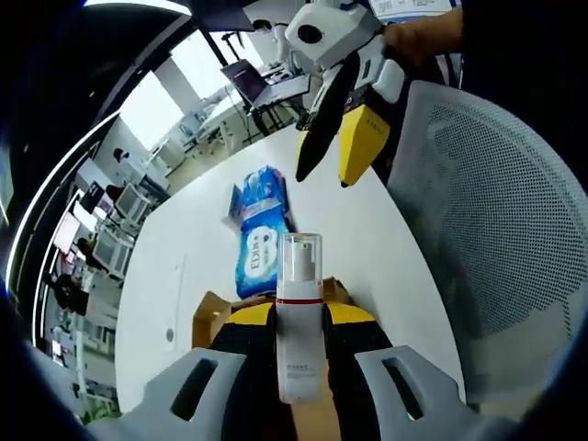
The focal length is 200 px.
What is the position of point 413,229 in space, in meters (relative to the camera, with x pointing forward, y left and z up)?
(0.317, -0.209, -0.019)

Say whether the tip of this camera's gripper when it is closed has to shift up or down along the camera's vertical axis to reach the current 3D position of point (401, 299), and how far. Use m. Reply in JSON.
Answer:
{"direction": "down", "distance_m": 0.066}

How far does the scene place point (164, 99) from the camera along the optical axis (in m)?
3.294

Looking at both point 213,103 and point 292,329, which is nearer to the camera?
point 292,329

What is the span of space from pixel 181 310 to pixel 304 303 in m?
0.460

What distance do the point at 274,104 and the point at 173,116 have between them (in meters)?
4.858

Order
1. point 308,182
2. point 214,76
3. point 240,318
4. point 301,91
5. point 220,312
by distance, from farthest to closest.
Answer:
1. point 214,76
2. point 301,91
3. point 308,182
4. point 220,312
5. point 240,318

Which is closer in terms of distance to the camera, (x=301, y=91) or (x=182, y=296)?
(x=182, y=296)

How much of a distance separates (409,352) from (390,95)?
124 millimetres

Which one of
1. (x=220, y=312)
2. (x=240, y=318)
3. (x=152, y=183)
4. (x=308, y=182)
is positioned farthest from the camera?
(x=152, y=183)

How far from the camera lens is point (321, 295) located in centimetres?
10.8

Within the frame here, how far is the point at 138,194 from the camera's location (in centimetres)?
222.8

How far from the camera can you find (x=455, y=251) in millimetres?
216

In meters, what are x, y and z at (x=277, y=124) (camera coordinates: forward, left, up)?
(2.333, 0.315, 1.242)

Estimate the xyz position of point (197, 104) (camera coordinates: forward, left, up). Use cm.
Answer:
(359.6, 247.7, 275.8)

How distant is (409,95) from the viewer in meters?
0.225

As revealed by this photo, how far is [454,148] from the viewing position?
0.185 m

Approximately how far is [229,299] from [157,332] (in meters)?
0.317

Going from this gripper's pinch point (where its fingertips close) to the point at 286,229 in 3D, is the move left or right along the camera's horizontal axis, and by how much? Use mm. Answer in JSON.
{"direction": "left", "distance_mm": 24}

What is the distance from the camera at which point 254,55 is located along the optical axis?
118.01 inches

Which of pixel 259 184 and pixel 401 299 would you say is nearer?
pixel 401 299

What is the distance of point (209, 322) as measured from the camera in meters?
0.314

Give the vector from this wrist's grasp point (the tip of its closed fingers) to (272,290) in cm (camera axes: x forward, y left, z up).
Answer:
(17.2, 4.3, -6.5)

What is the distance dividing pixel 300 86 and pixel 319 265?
0.849 metres

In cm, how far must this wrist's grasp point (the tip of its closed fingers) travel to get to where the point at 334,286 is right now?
9.5

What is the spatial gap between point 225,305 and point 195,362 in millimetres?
230

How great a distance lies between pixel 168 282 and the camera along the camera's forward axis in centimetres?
47.2
